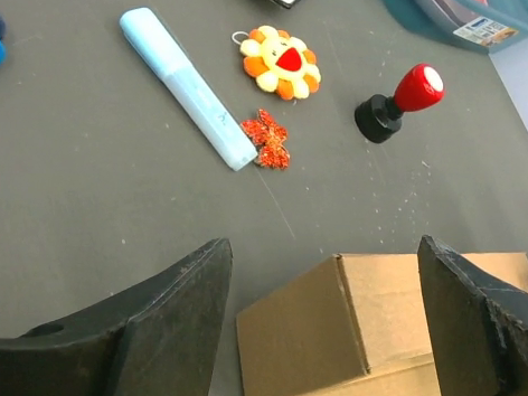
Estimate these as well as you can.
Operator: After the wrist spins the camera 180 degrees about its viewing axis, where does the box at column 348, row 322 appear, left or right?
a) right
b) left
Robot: b
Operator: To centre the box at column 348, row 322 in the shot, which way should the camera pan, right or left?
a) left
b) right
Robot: b
